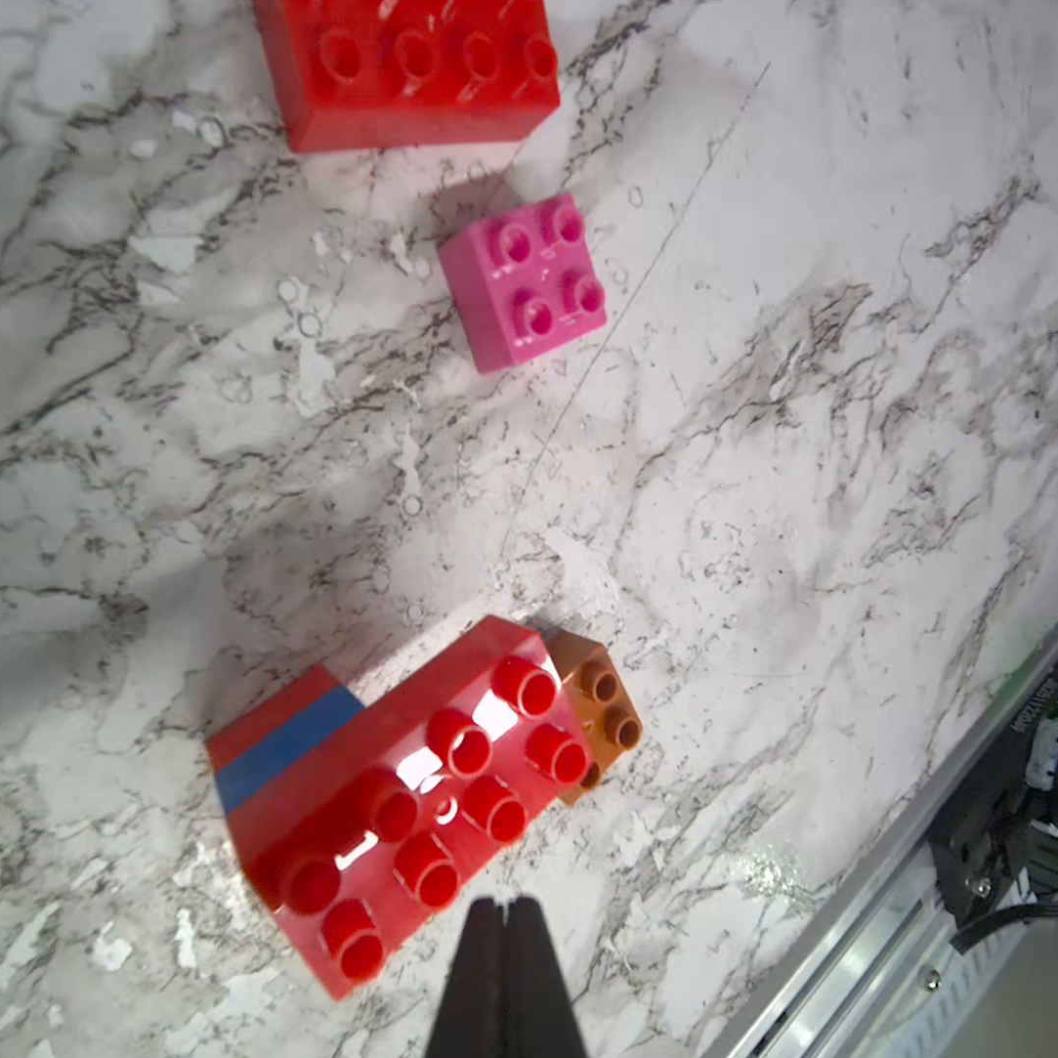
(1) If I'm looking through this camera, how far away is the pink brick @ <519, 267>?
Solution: 149 mm.
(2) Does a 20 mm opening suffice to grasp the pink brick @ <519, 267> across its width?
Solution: No.
